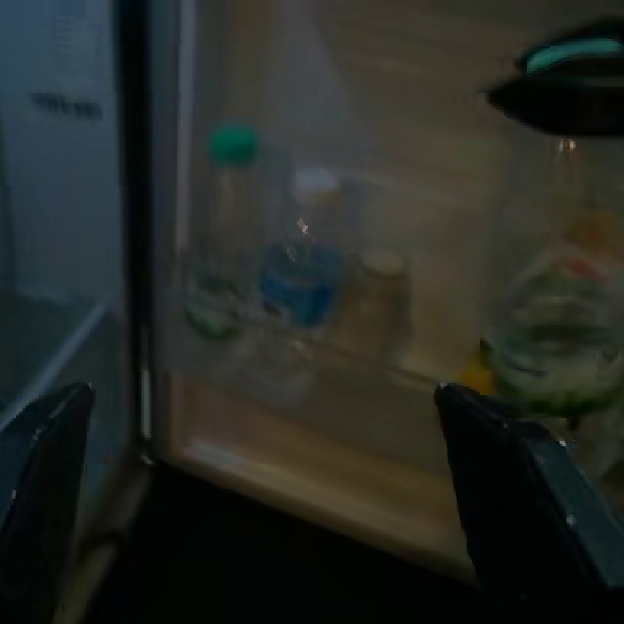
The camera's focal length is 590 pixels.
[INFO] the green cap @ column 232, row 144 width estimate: 0.031 m
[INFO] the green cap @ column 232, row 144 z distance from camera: 0.388 m
